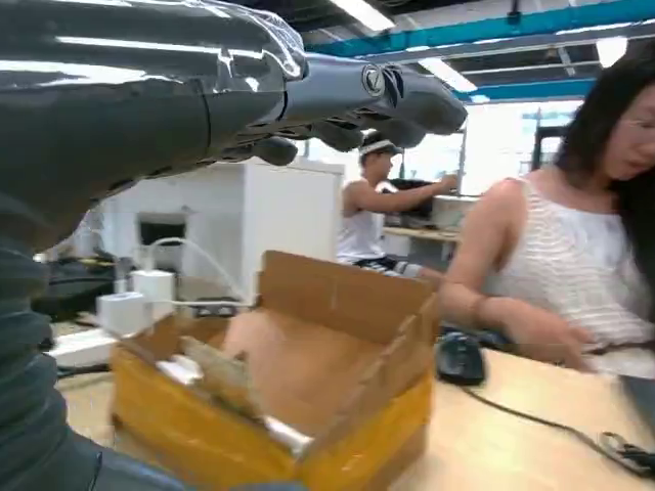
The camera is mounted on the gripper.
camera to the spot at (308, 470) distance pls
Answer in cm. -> Approximately 23.0 cm.
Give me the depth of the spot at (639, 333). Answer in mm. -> Approximately 673 mm.
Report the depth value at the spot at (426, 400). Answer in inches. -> Approximately 13.0 in.
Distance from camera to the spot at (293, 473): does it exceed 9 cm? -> Yep.
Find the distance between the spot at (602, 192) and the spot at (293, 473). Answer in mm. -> Approximately 750 mm.
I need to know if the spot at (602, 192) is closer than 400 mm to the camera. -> Nope.
